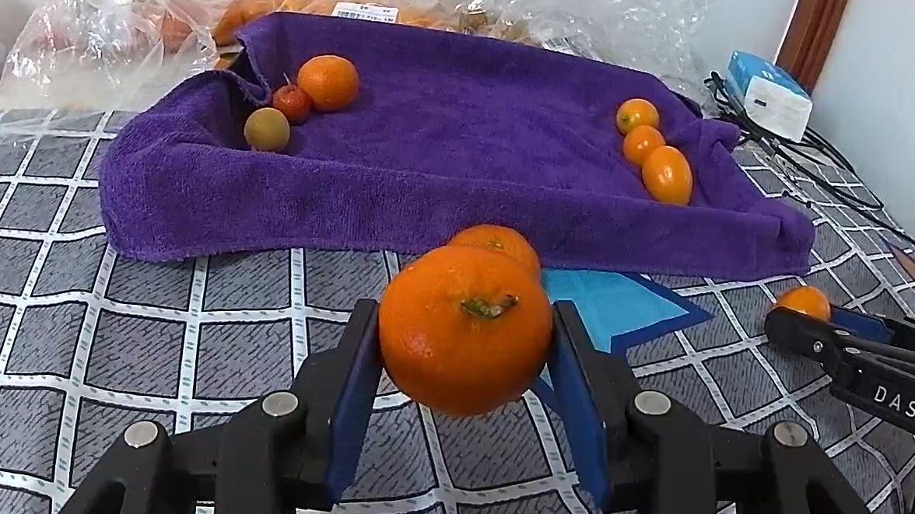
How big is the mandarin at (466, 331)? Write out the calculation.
Physical size ≈ 3.8 cm
Opposite edges: (378, 314), (549, 347)
Size in the image = √((549 − 378)² + (347 − 314)²) = 174 px
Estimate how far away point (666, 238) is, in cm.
22.3
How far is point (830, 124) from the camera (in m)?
0.57
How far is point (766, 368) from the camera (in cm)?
19.0
